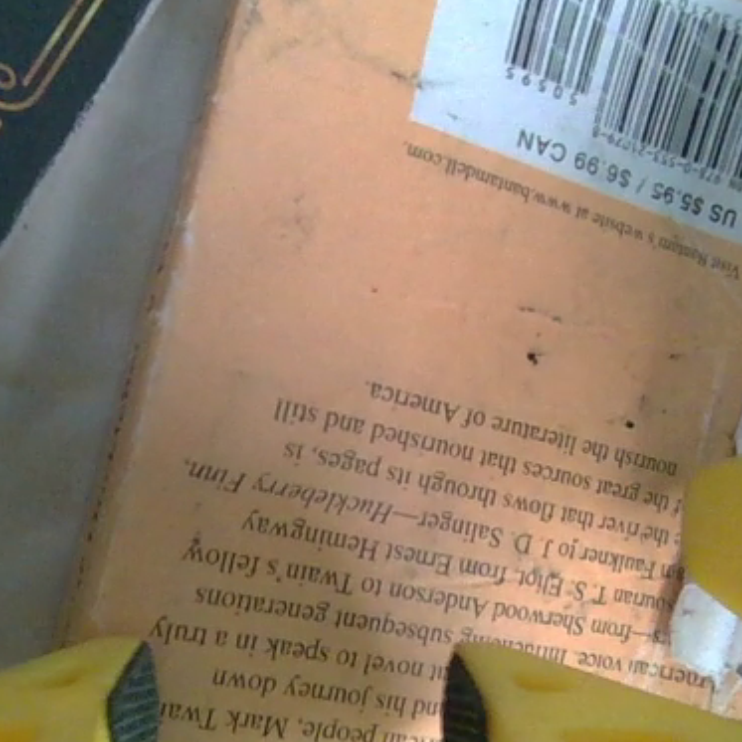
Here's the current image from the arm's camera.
- Lining up with the barcode seen at (621, 58) — what's the left/right and up/down move for the gripper in cm? Use a full sentence.
- The in-plane displacement between the gripper axis and the barcode seen at (621, 58) amounts to 4.4 cm right and 6.6 cm up.
